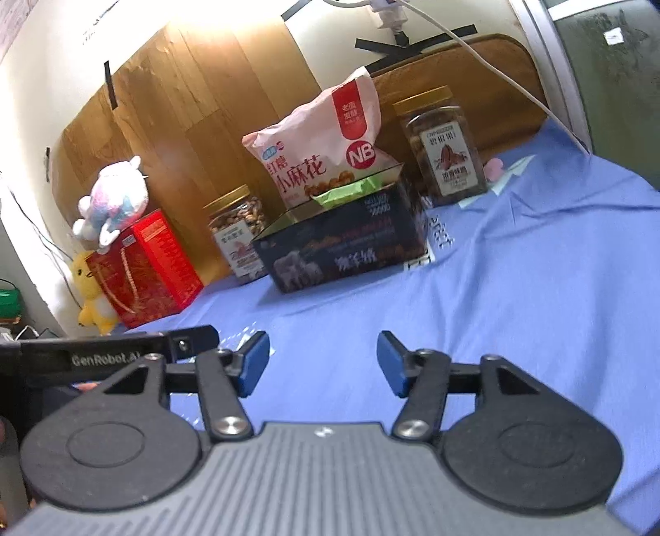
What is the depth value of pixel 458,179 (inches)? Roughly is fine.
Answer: 15 in
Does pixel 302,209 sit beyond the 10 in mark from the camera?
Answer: yes
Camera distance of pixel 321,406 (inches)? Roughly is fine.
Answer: 8 in
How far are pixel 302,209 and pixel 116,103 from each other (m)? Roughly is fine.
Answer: 0.50 m
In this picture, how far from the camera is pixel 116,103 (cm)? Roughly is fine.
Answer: 50 cm
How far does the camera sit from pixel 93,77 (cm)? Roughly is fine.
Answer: 47 cm
